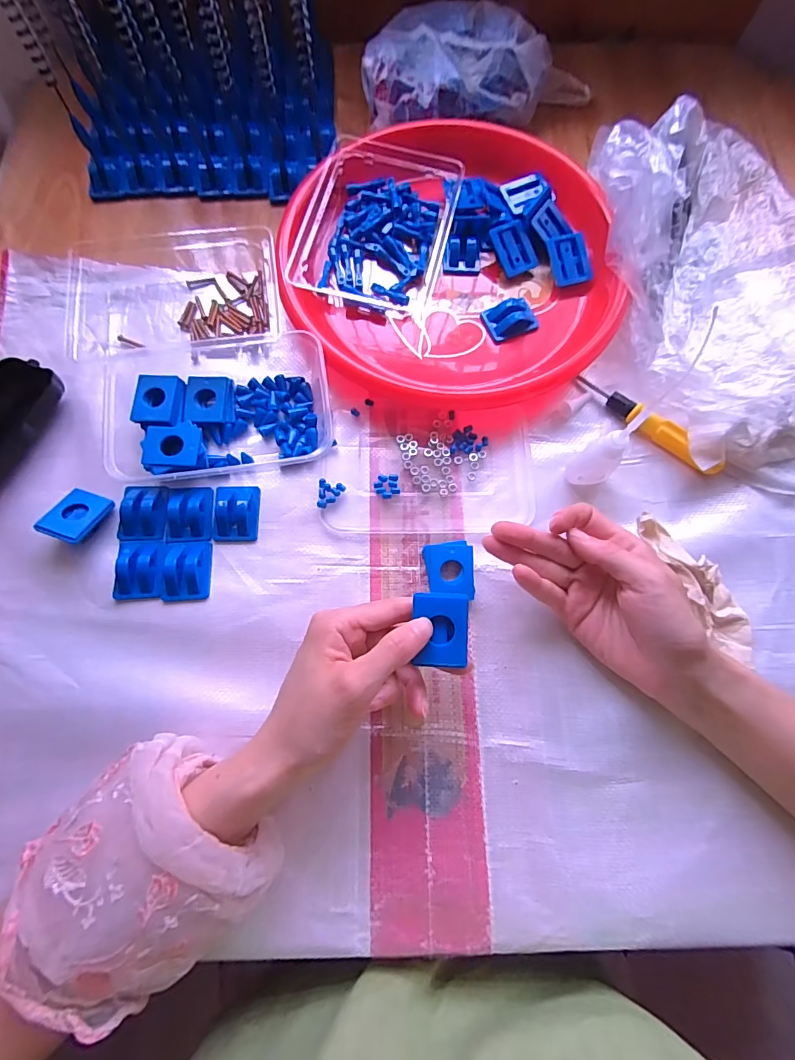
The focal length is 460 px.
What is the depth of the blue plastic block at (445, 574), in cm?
34.4
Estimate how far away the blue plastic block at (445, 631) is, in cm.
28.0
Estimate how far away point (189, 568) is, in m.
0.335
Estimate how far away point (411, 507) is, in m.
0.364
